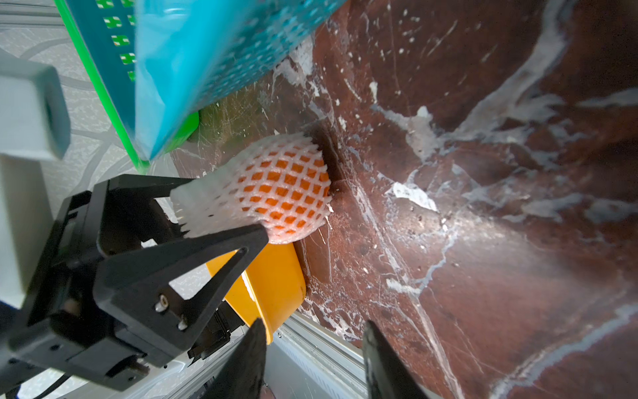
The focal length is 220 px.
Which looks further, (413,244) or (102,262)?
(413,244)

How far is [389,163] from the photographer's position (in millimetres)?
131

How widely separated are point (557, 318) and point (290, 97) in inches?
7.55

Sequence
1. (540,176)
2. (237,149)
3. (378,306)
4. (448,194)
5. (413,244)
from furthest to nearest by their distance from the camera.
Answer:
1. (237,149)
2. (378,306)
3. (413,244)
4. (448,194)
5. (540,176)

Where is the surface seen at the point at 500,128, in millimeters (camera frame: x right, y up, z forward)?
(75, 27, 89)

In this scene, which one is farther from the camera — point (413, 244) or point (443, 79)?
point (413, 244)

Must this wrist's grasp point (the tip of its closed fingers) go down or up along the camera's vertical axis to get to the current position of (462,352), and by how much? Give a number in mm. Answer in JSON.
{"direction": "down", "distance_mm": 38}

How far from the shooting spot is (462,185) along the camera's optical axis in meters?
0.11

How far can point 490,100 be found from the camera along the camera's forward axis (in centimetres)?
8.9

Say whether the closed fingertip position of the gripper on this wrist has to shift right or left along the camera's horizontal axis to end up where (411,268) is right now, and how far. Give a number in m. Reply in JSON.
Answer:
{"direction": "right", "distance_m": 0.065}

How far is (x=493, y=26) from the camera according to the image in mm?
81

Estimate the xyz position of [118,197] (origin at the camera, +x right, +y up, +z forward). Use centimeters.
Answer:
(-12.6, 0.2, 14.7)

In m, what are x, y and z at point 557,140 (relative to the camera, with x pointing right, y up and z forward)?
(0.087, 0.020, 0.079)

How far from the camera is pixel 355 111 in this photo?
0.14 m

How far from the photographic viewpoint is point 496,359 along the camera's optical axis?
125mm

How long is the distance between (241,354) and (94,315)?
90mm

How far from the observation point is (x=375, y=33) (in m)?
0.11

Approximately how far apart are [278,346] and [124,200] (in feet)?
1.45

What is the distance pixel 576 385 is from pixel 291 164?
0.17 m

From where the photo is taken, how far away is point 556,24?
7.1 centimetres

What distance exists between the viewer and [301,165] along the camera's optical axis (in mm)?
146

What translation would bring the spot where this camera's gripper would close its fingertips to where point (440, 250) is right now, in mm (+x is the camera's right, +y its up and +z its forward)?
(73, 24, 32)

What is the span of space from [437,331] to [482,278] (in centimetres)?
5.6

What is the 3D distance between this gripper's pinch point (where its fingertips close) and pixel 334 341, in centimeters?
20.8

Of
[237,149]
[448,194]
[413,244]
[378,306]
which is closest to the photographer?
[448,194]

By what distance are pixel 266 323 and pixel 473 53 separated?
0.781 ft

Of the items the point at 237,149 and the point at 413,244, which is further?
the point at 237,149
